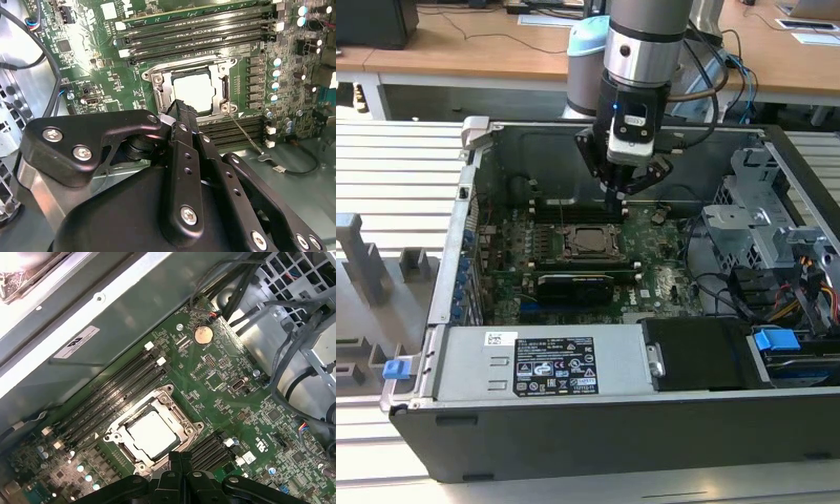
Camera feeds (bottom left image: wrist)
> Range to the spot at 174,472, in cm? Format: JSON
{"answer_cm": 11.2}
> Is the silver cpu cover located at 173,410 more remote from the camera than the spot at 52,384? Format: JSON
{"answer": true}
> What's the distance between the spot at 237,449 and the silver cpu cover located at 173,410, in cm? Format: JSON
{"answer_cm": 8.0}
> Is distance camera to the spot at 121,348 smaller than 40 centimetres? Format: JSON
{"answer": true}
